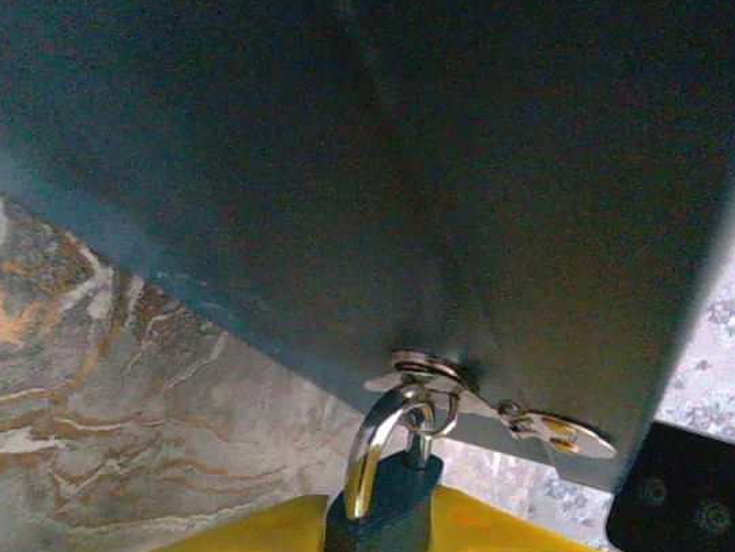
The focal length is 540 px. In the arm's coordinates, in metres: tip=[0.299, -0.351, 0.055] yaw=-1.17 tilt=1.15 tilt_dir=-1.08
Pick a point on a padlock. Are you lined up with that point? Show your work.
Padlock: pixel (380, 547)
Going straight down, the gripper lands at: (198, 465)
Offset right in the image ≈ -0.014 m, ignoring height (the point only appears right of the landing spot because of the viewpoint)
Offset up in the image ≈ 0.009 m, ignoring height (the point only appears below the landing spot because of the viewpoint)
Image right, in the arm's axes = (cos(yaw), sin(yaw)) = (cos(-1.17), sin(-1.17)) = (0.390, -0.921)
Image up, in the arm's axes = (-sin(yaw), cos(yaw)) = (0.921, 0.390)
Move = offset right × image right + offset up × image up = -0.014 × (0.390, -0.921) + 0.009 × (0.921, 0.390) = (0.003, 0.016) m
New position = tip + move = (0.299, -0.351) + (0.003, 0.016) = (0.302, -0.335) m
Length of the move = √(0.003² + 0.016²) = 0.016 m
Lined up (within 0.02 m)? 0.016 < 0.02, so yes
